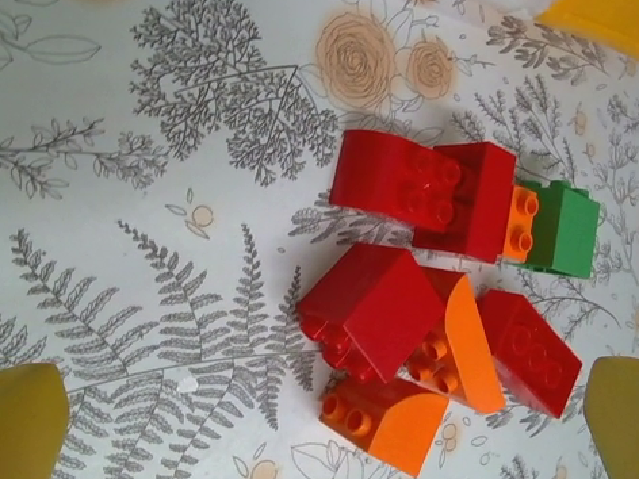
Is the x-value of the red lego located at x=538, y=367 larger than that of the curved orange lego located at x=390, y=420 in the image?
yes
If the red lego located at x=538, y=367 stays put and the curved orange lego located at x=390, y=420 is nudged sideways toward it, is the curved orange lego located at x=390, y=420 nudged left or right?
right
